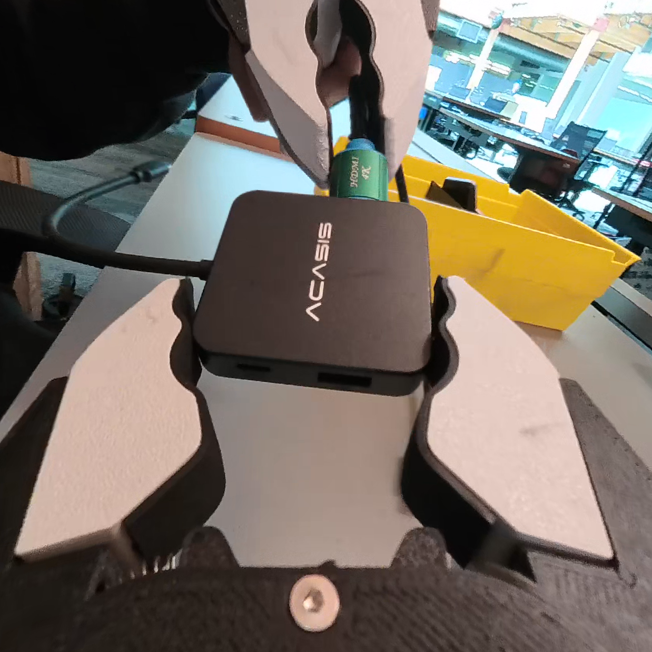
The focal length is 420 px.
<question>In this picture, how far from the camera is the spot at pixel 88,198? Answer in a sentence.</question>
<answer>The distance between the lens and the spot at pixel 88,198 is 0.482 meters.</answer>
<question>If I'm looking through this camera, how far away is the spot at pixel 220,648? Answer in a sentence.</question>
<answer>Looking through the camera, the spot at pixel 220,648 is about 0.048 meters away.</answer>
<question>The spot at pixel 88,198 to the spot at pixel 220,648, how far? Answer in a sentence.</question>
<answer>The direct distance between the spot at pixel 88,198 and the spot at pixel 220,648 works out to 0.542 meters.</answer>
